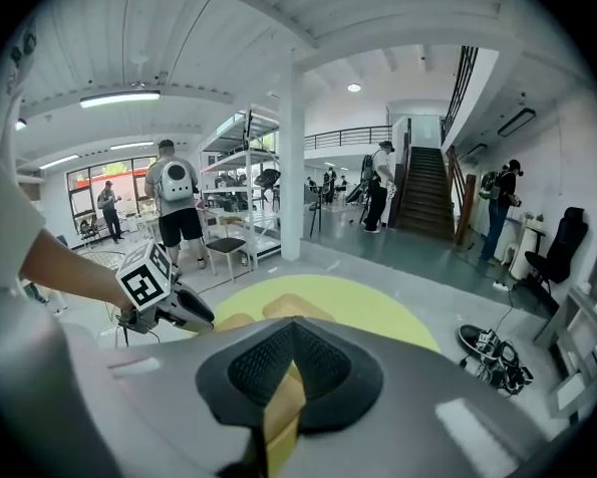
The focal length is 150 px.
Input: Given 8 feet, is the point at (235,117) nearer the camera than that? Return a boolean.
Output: False
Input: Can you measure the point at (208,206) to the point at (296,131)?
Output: 7.5 feet
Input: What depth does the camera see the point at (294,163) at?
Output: 5.7 feet
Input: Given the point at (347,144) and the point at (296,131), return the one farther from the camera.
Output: The point at (347,144)
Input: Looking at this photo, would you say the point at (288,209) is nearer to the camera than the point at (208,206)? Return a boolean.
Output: True
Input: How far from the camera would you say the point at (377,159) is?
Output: 6.6 feet
